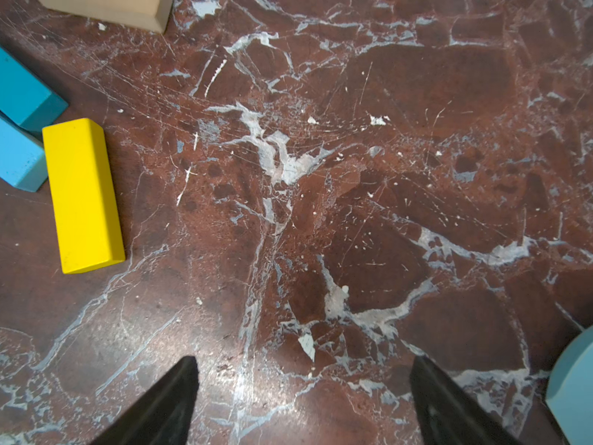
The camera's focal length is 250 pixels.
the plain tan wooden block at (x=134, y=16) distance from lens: 18.9 cm
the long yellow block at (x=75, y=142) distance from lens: 16.3 cm
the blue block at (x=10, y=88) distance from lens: 16.5 cm
